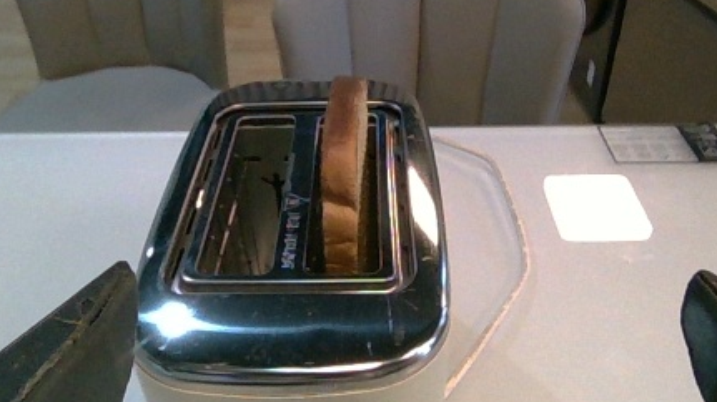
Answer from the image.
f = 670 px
After going 17 inches forward, am I still short of the bread at 345,180? Reply YES or NO.
NO

sideways + vertical offset from gripper axis to the toaster at 293,376
Roughly is fine.
1 inch to the left and 6 inches down

The bread at 345,180 left of the gripper? Reply YES or NO.
YES

the depth at the toaster at 293,376? Roughly is fine.
11 inches

